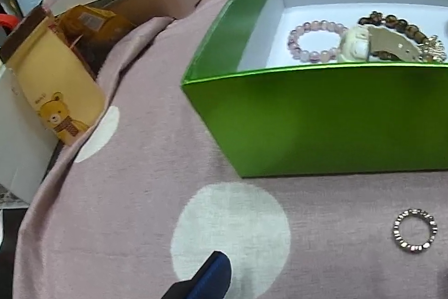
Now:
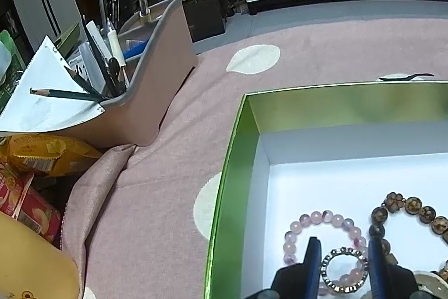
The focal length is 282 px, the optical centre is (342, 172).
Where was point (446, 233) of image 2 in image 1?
[416, 34]
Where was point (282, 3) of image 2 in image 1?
out of view
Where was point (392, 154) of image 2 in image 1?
[379, 1]
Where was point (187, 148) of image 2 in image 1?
[219, 11]
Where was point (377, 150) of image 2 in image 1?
out of view
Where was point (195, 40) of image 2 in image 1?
out of view
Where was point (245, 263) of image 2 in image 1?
[260, 24]
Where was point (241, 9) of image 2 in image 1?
out of view
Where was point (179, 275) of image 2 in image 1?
hidden
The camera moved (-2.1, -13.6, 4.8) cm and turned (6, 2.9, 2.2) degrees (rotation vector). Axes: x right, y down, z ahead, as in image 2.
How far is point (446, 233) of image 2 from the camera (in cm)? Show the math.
Match in image 1: (416, 34)
Lens distortion: too large to triangulate
Estimated depth ~ 17.8 cm
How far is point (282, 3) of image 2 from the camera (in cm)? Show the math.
Match in image 1: out of view, so can't triangulate
Estimated depth ~ 146.9 cm
